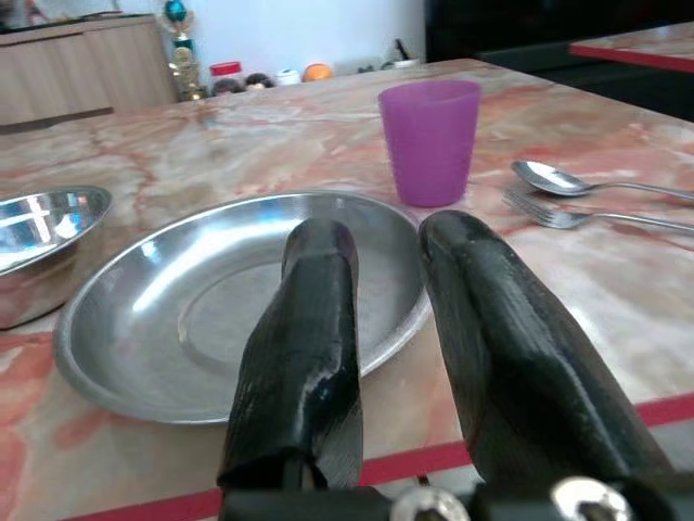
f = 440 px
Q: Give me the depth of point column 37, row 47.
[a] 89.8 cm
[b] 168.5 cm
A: a
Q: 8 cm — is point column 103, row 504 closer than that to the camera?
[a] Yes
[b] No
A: b
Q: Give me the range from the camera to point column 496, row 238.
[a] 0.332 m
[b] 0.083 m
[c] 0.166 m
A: b
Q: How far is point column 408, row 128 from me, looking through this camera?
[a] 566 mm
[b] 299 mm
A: b
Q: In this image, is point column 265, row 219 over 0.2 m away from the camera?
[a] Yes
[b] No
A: a
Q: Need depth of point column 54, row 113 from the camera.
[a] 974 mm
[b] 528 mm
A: a
